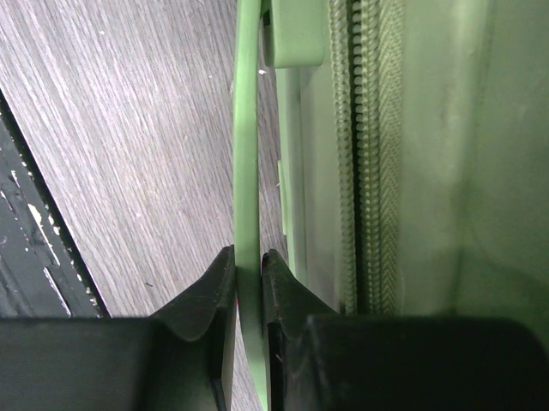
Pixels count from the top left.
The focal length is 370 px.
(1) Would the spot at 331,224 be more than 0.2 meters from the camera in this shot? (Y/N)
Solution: N
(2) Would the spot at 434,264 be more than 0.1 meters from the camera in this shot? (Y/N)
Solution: N
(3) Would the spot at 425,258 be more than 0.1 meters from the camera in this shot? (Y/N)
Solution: N
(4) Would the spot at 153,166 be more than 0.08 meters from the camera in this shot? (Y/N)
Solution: Y
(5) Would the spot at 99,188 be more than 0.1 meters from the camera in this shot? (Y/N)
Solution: Y
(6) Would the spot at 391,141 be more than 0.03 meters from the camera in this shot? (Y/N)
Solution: Y
